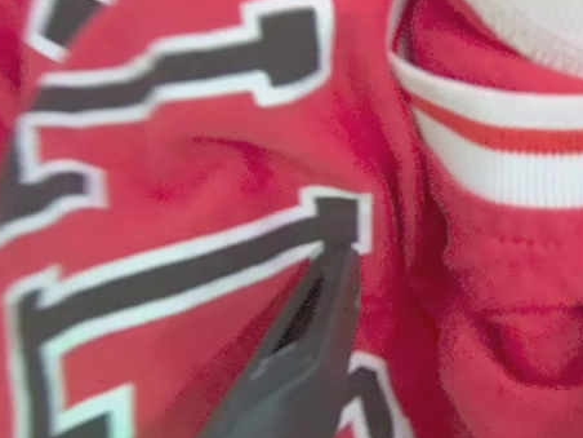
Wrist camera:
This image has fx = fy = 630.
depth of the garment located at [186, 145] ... 10.2 centimeters
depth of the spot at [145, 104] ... 10.2 centimeters
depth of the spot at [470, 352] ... 9.6 centimeters
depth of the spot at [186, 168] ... 10.4 centimeters
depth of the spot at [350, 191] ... 10.0 centimeters
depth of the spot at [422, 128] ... 9.5 centimeters
